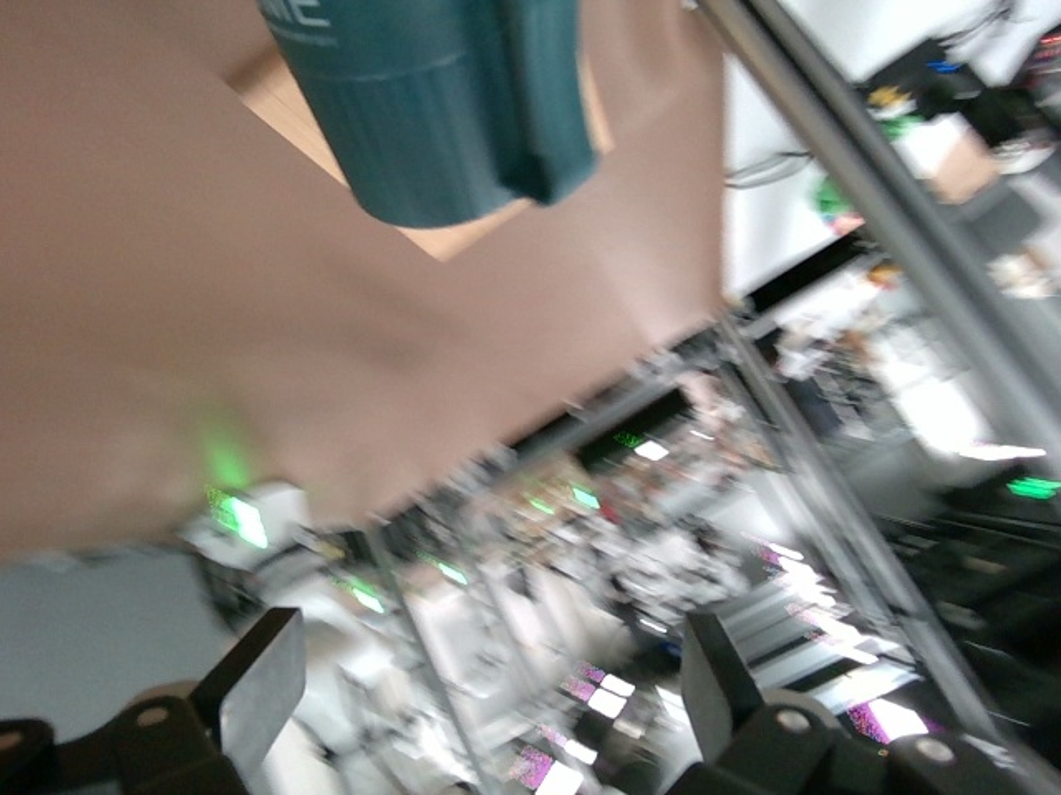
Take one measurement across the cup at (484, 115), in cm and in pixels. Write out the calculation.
True span ≈ 8.3 cm
Endpoints: (314, 115), (587, 115)
Span in the image = 587 - 314 = 273 px
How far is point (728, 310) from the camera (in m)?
1.70
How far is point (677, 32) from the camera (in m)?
0.62
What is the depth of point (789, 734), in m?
0.10
